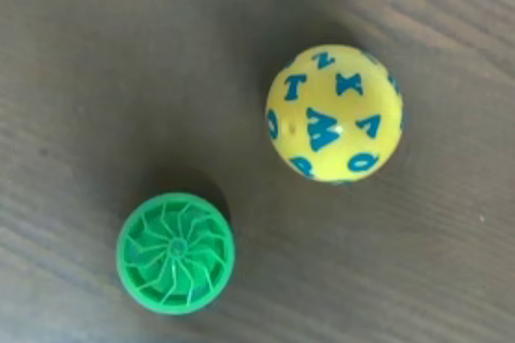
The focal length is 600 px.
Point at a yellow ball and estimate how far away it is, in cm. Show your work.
Position in the image: (336, 102)
Opposite edges: (335, 45), (335, 182)
Size in the image = 182 - 45 = 137 px
True size ≈ 6.2 cm
Distance = focal length · true size / size in the image = 600 · 6.2 / 137 = 27.2 cm
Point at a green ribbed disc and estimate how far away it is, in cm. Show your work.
Position in the image: (176, 245)
Opposite edges: (175, 193), (175, 314)
Size in the image = 314 - 193 = 121 px
True size ≈ 5.1 cm
Distance = focal length · true size / size in the image = 600 · 5.1 / 121 = 25.3 cm
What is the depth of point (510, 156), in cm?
33.5
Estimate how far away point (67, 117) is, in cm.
30.1
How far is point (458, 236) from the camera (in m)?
0.314
